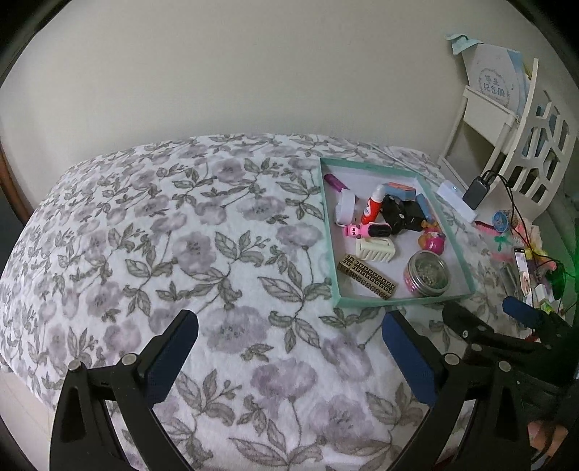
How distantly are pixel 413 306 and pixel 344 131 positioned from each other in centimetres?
49.9

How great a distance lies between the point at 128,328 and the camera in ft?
0.72

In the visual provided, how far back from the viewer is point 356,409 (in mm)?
186

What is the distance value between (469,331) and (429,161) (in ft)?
2.01

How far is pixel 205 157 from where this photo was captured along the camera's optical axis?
45.8cm

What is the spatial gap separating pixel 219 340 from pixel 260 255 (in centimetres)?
12.8

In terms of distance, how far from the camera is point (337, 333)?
244 millimetres

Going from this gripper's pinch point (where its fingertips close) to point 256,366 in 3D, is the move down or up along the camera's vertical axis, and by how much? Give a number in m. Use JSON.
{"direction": "down", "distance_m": 0.092}

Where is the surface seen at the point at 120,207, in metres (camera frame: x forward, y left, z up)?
(0.354, 0.343, 0.086)

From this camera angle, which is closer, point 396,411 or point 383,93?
point 396,411

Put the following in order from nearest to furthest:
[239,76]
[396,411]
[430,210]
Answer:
[396,411]
[430,210]
[239,76]

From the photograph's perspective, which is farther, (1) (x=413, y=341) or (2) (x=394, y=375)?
(2) (x=394, y=375)

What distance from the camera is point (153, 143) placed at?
1.743 feet

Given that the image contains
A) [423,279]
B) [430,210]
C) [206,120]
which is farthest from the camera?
[206,120]

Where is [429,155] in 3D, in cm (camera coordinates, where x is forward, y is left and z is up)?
(58.6, -47.1, 31.1)

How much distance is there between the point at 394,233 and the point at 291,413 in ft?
0.97

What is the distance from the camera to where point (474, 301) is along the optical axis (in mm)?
267

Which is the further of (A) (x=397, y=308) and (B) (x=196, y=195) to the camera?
(B) (x=196, y=195)

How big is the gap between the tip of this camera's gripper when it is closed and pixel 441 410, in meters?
0.10

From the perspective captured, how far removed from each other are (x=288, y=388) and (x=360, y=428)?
0.311 ft

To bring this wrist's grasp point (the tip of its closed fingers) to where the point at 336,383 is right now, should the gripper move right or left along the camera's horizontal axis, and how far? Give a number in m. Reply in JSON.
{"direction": "right", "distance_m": 0.052}

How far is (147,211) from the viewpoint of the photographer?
349 millimetres

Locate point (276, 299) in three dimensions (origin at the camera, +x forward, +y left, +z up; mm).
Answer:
(267, 15, -62)

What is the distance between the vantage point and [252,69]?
41.6 centimetres

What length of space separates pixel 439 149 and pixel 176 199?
777 millimetres

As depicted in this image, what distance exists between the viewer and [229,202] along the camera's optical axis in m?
0.37

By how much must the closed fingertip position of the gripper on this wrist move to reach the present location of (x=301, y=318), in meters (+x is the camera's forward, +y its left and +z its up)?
(0.123, -0.016, -0.047)
